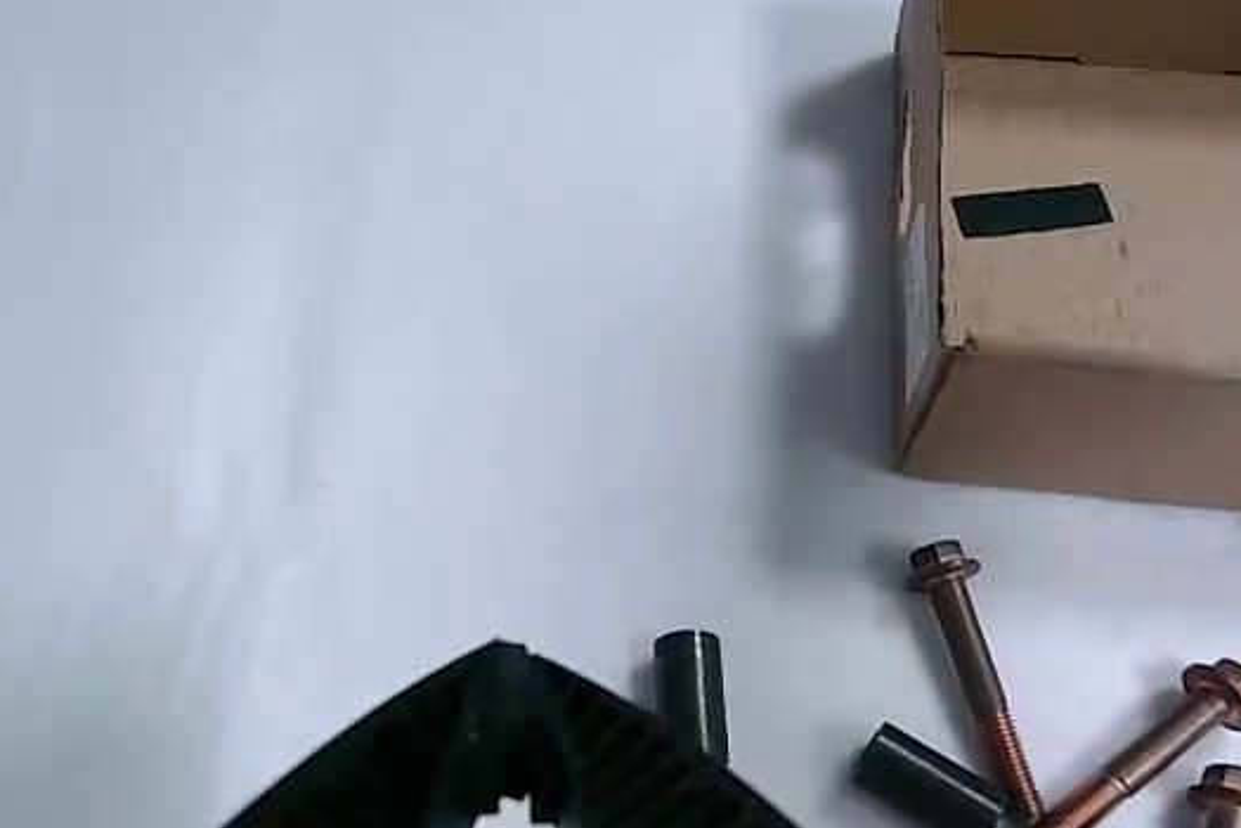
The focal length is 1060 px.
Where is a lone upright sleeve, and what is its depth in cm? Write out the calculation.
Position in the image: (689, 694)
Endpoints: (655, 701), (723, 696)
Size in pixels = √((723 − 655)² + (701 − 696)²) = 68 px
Actual size ≈ 1.8 cm
Depth = focal length × actual size ÷ size in pixels = 1060 × 1.8 ÷ 68 = 28.1 cm
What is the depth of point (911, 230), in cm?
33.6
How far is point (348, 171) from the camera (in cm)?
38.7
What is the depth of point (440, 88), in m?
0.41
